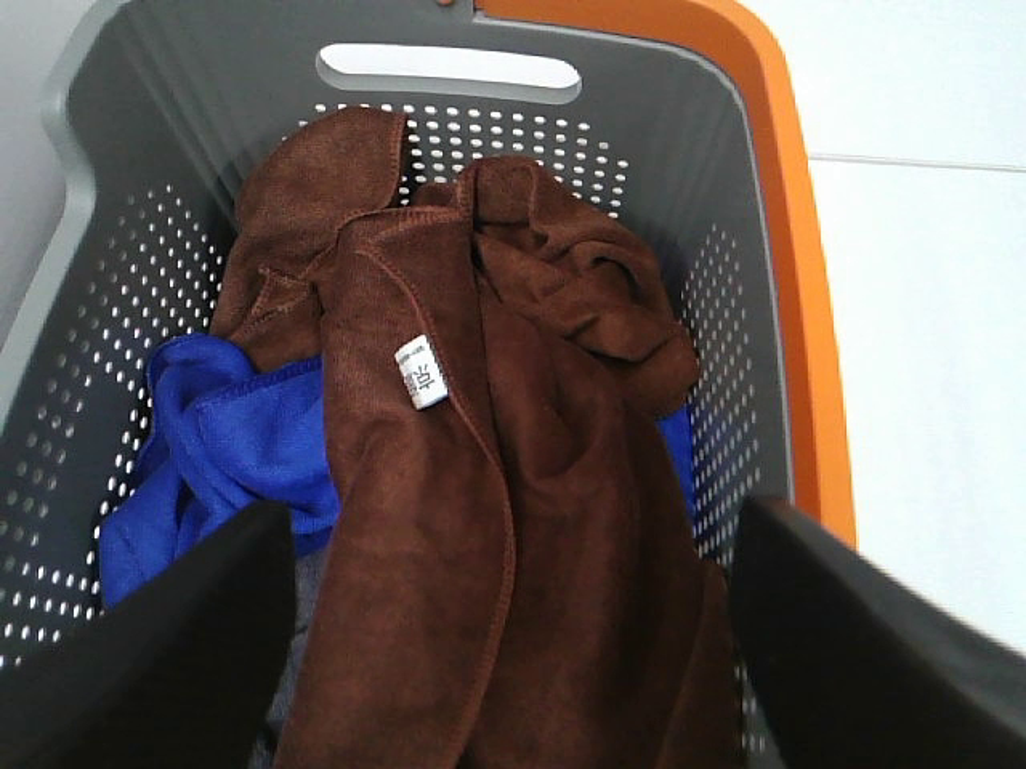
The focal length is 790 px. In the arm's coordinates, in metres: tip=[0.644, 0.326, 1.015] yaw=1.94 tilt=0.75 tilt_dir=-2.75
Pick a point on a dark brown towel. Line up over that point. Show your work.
Dark brown towel: at (521, 609)
Going straight down, the gripper lands at: (506, 624)
Error right in the picture: about 0.005 m
Error up in the picture: about 0.005 m
Picture right, in the arm's axes = (cos(yaw), sin(yaw)) = (cos(1.94), sin(1.94)) = (-0.361, 0.933)
Picture up, in the arm's axes = (-sin(yaw), cos(yaw)) = (-0.933, -0.361)
Move = error right * picture right + error up * picture up = 0.005 * (-0.361, 0.933) + 0.005 * (-0.933, -0.361) = (-0.006, 0.003) m
New position = tip + move = (0.644, 0.326) + (-0.006, 0.003) = (0.638, 0.329) m
Distance to move = sqrt((-0.006)^2 + 0.003^2) = 0.007 m
Lined up before the move (within 0.02 m)? 0.007 < 0.02, so yes
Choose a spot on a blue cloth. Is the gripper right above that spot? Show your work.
Blue cloth: at (236, 439)
Going straight down, the gripper lands at: (506, 624)
Error right in the picture: about -0.112 m
Error up in the picture: about 0.071 m
Picture right, in the arm's axes = (cos(yaw), sin(yaw)) = (cos(1.94), sin(1.94)) = (-0.361, 0.933)
Picture up, in the arm's axes = (-sin(yaw), cos(yaw)) = (-0.933, -0.361)
Move = error right * picture right + error up * picture up = -0.112 * (-0.361, 0.933) + 0.071 * (-0.933, -0.361) = (-0.026, -0.130) m
New position = tip + move = (0.644, 0.326) + (-0.026, -0.130) = (0.618, 0.196) m
Distance to move = sqrt((-0.026)^2 + (-0.130)^2) = 0.133 m
Lined up (within 0.02 m)? 0.133 >= 0.02, so no
